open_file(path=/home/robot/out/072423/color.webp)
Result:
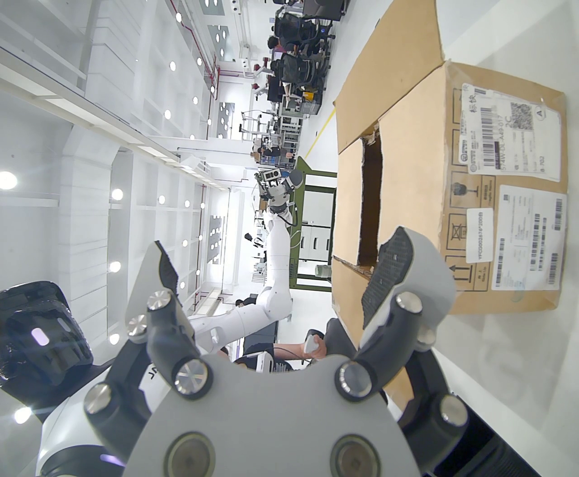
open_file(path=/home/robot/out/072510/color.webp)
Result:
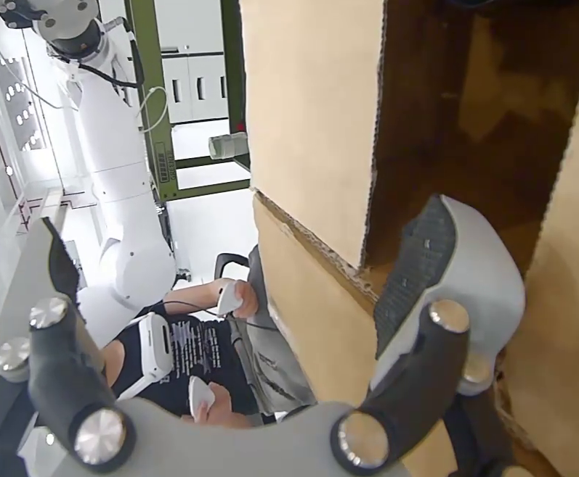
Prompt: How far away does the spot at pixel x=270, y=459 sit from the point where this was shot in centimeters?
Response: The spot at pixel x=270, y=459 sits about 6 centimeters away.

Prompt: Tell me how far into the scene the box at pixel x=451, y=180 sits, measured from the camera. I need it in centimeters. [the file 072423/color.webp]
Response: Its depth is about 18 centimeters.

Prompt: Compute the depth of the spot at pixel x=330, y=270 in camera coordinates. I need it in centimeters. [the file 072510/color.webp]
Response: 18 centimeters.

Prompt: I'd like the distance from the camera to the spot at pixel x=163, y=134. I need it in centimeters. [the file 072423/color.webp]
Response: It's 476 centimeters away.

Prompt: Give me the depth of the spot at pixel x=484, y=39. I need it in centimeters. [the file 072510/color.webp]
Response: 22 centimeters or so.

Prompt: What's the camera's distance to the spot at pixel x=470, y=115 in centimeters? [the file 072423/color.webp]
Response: About 18 centimeters.

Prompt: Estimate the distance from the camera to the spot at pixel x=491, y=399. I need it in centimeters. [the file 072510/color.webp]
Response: That's 9 centimeters.

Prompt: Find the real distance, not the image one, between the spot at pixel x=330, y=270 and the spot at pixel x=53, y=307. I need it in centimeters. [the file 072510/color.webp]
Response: ~13 centimeters

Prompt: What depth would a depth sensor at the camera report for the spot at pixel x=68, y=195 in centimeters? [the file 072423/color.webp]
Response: The camera is 310 centimeters from the spot at pixel x=68, y=195.

